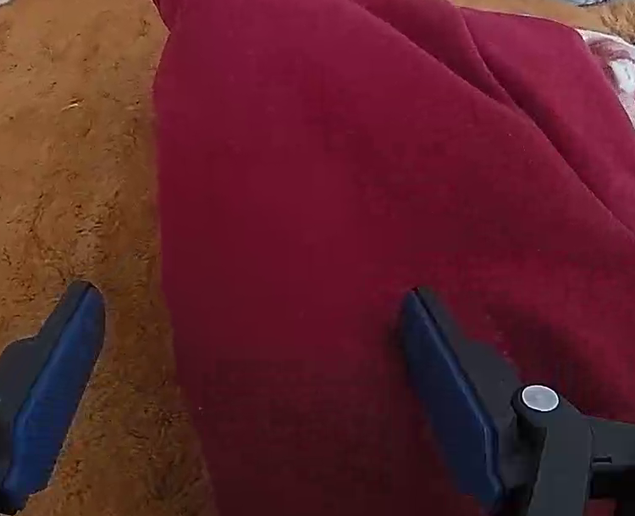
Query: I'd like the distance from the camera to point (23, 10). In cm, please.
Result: Somewhere near 25.4 centimetres.
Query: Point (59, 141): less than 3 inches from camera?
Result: No
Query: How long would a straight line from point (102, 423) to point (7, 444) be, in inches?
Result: Looks like 3.6 inches.
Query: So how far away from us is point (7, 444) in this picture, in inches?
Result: It's 2.6 inches away.
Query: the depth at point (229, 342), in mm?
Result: Approximately 123 millimetres.
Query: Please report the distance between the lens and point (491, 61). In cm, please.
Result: Estimated at 18.1 centimetres.
